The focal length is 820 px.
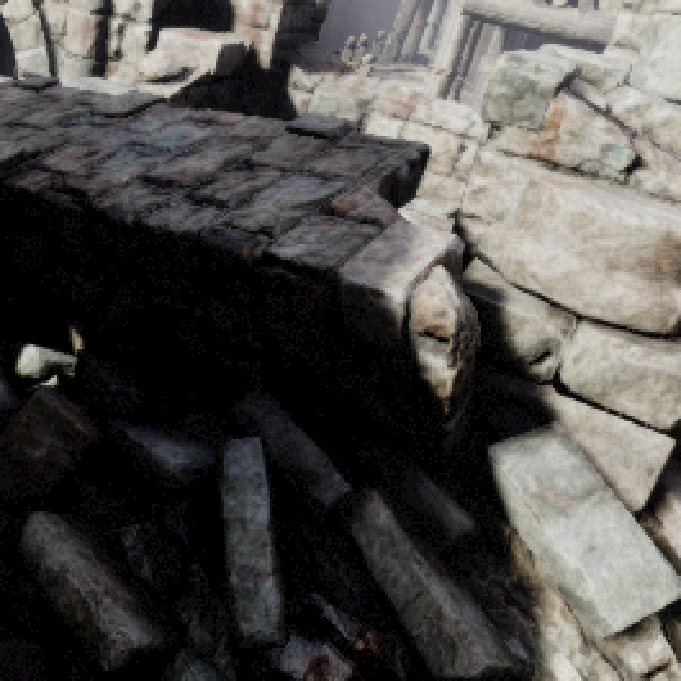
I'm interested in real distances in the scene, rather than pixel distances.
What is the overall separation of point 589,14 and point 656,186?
444 inches

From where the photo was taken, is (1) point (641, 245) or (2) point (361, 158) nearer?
(1) point (641, 245)

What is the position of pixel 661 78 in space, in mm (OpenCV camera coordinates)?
(2834, -2393, 7571)

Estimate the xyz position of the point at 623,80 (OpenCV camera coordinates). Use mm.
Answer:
(1483, -1410, 4484)

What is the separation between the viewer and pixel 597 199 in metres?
3.35

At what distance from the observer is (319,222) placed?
131 inches

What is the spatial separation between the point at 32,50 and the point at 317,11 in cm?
344

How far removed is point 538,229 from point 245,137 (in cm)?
159

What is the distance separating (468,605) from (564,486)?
63 centimetres

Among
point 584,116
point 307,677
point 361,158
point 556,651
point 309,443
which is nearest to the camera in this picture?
point 307,677

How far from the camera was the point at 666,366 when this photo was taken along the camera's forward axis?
10.8 ft

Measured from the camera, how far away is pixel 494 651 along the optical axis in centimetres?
279

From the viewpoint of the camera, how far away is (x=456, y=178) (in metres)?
9.10

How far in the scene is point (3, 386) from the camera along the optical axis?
145 inches

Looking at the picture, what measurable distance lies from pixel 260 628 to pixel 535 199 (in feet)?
6.63

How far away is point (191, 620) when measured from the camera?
9.41ft

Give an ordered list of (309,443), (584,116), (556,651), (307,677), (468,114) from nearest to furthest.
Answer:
(307,677) < (556,651) < (309,443) < (584,116) < (468,114)

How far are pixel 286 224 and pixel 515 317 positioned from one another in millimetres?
991

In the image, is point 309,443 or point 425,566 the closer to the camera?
point 425,566

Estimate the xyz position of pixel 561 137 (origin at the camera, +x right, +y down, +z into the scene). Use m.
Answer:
(0.93, -0.89, 3.60)

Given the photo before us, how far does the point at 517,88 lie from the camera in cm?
357

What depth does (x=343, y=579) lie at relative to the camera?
118 inches
